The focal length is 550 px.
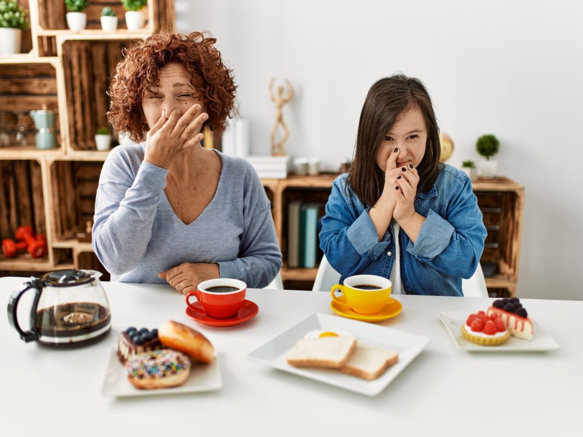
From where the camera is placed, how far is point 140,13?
2592mm

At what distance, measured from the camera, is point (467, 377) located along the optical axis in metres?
0.93

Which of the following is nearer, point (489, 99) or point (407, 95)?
point (407, 95)

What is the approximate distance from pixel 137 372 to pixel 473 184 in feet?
6.89

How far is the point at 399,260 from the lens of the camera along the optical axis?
1.53 m

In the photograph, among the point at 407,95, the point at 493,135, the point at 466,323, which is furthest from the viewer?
the point at 493,135

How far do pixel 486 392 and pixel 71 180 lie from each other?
2622 mm

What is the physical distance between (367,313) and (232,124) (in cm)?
179

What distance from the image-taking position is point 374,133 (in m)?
1.48

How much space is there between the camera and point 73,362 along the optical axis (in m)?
0.96

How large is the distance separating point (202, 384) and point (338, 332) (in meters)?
0.30

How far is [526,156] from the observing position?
2819 mm

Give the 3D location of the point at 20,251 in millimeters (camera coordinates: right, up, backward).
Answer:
(-1498, -180, -3025)

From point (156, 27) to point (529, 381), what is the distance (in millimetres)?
2316

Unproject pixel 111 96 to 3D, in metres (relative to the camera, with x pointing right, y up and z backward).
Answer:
(-0.53, 0.36, -1.63)

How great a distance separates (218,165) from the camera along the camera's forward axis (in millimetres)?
1638

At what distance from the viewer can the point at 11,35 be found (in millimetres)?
2702

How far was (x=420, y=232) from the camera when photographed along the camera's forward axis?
1409 mm

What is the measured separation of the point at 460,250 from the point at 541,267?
1.76 meters

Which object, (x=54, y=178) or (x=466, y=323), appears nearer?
(x=466, y=323)

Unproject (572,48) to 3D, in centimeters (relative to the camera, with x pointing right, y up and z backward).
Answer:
(136, 83, -269)

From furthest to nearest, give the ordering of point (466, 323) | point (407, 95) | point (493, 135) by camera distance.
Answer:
point (493, 135) > point (407, 95) > point (466, 323)
